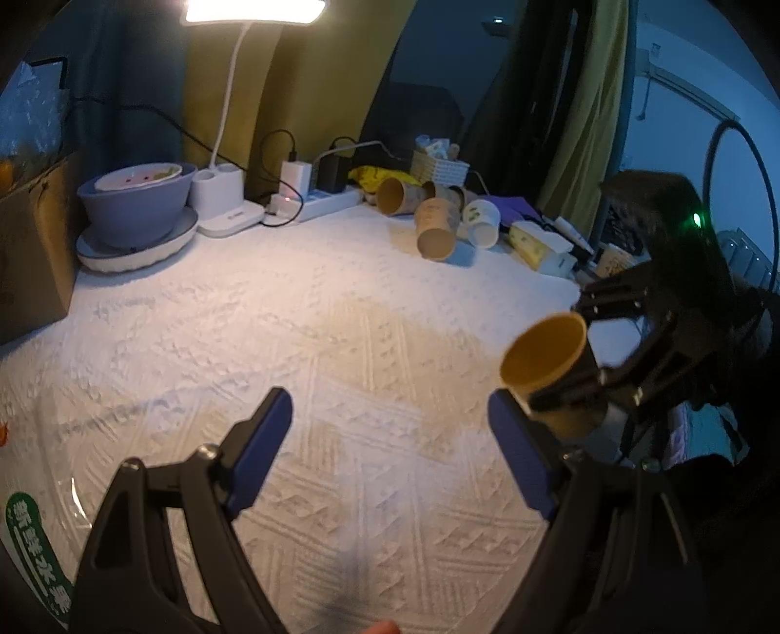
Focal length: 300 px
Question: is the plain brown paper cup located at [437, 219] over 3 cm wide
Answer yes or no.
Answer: Yes

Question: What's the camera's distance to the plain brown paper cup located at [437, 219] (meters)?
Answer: 0.391 m

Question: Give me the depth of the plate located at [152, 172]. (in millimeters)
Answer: 270 mm

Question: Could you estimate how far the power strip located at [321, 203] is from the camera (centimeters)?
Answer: 44.5 cm

